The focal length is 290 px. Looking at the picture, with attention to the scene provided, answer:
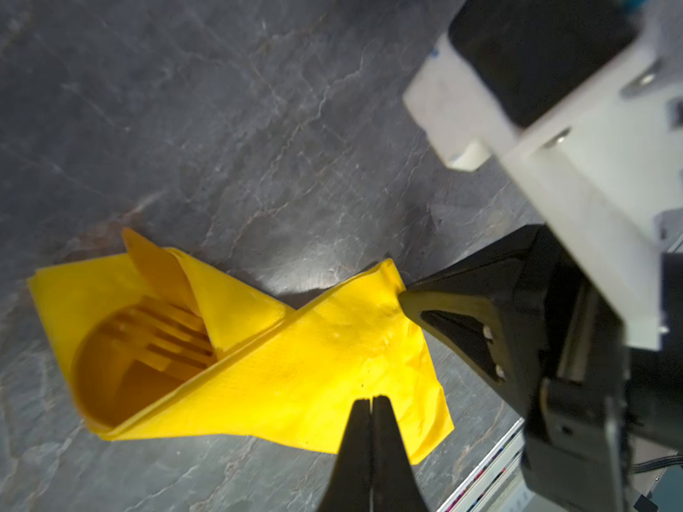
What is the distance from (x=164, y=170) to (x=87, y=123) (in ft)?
0.078

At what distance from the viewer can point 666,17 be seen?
206 mm

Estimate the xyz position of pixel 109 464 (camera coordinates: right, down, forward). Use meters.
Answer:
(-0.097, 0.082, 0.131)

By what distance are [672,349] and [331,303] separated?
0.119 m

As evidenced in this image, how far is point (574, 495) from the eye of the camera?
0.259ft

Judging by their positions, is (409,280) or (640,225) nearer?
(640,225)

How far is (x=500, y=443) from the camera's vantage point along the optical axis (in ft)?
0.842

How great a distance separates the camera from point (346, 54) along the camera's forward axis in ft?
0.412

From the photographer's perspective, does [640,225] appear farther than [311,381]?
No

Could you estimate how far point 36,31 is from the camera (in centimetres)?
9.3

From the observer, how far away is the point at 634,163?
64mm

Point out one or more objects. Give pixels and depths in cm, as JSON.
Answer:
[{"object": "fork", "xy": [167, 325], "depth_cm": 11.9}, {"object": "utensils", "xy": [145, 350], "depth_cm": 11.5}]

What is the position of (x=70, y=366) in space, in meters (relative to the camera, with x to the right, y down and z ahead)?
(-0.087, 0.034, 0.102)

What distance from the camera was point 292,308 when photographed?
14.5 centimetres

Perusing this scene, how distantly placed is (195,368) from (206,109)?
9.4cm

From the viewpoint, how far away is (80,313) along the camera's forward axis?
106mm

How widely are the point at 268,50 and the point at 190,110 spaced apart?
3.7 cm

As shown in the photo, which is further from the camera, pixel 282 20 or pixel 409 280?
pixel 409 280
